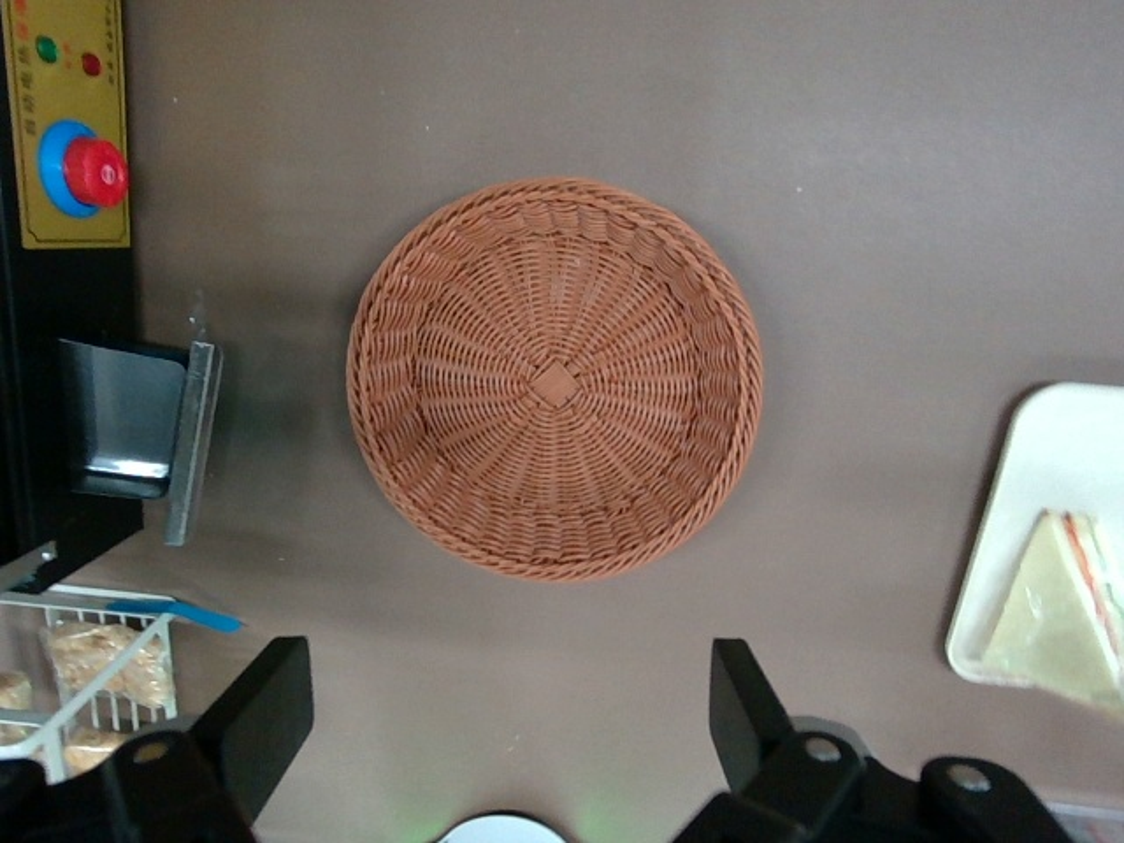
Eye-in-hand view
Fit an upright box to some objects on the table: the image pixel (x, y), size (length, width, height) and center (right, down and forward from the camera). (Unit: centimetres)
- round wicker basket: [555, 380]; [28.2, 28.1, 5.9]; [-0.6, -2.5, 50.5] cm

